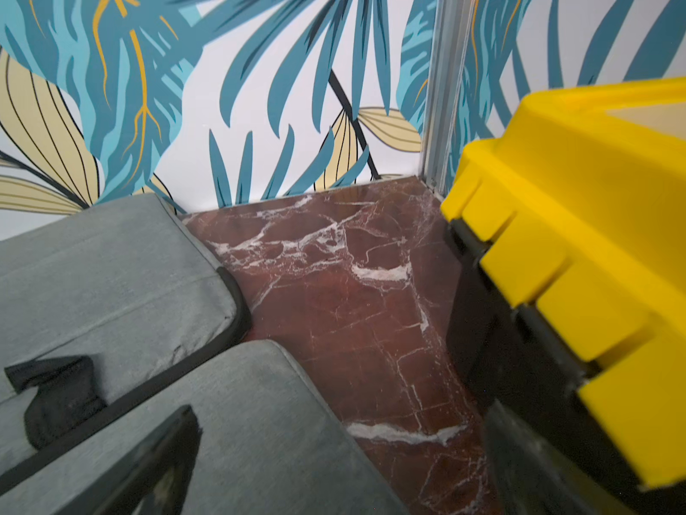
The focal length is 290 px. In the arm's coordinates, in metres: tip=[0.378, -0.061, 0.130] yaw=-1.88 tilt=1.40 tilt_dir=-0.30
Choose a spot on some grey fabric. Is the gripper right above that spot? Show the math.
Grey fabric: at (282, 460)
Spot straight below the gripper: (351, 508)
Error right in the picture: about -0.038 m
Error up in the picture: about 0.019 m
Picture right, in the arm's axes = (cos(yaw), sin(yaw)) = (cos(-1.88), sin(-1.88)) = (-0.304, -0.953)
Picture up, in the arm's axes = (-sin(yaw), cos(yaw)) = (0.953, -0.304)
Move = error right * picture right + error up * picture up = -0.038 * (-0.304, -0.953) + 0.019 * (0.953, -0.304) = (0.030, 0.030) m
New position = tip + move = (0.378, -0.061) + (0.030, 0.030) = (0.408, -0.031) m
Length of the move = sqrt(0.030^2 + 0.030^2) = 0.042 m
Lined up (within 0.02 m)? 0.042 >= 0.02, so no
